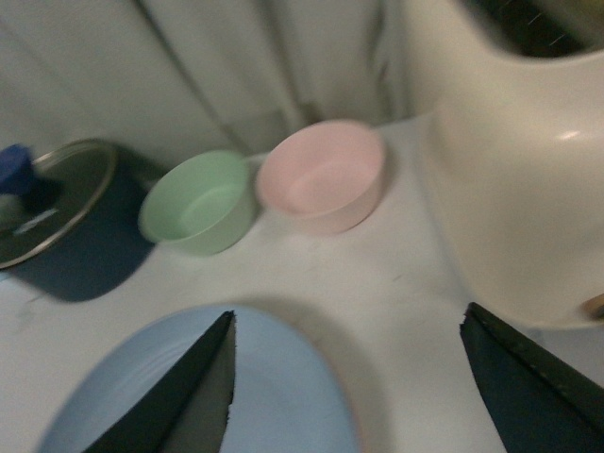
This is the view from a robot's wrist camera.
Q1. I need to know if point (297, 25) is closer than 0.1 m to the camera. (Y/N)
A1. N

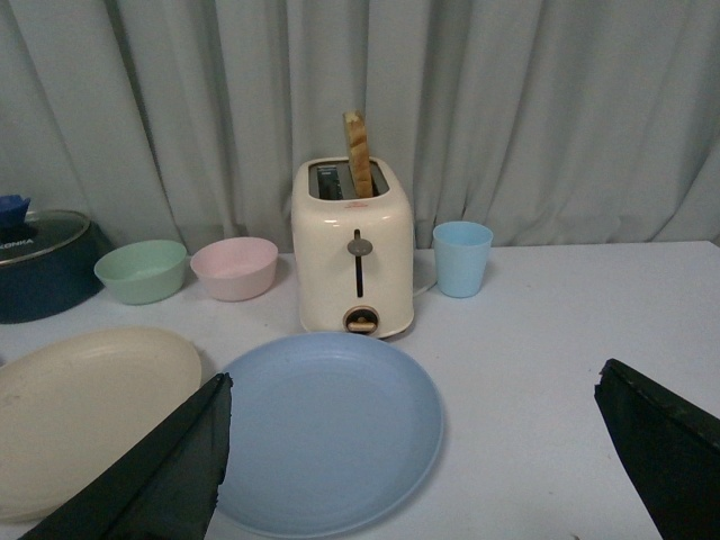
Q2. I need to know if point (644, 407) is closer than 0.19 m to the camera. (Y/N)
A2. Y

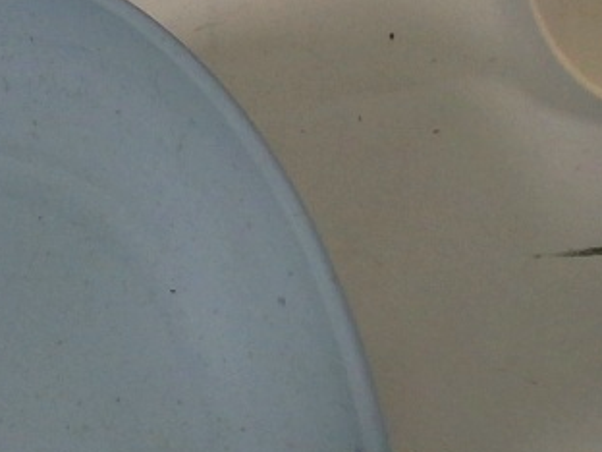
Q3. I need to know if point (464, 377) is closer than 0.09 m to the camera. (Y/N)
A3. N

